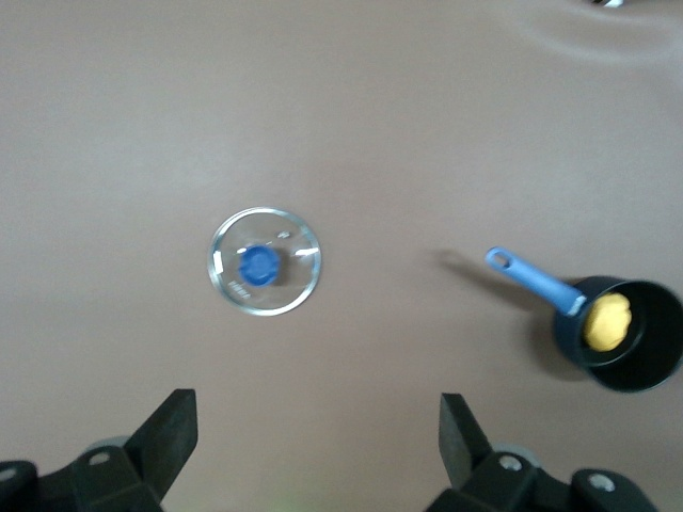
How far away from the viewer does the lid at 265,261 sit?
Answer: The depth is 60.8 cm.
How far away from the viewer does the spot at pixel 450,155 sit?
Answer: The depth is 64.6 cm.
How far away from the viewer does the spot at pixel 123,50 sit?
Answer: The depth is 62.1 cm.
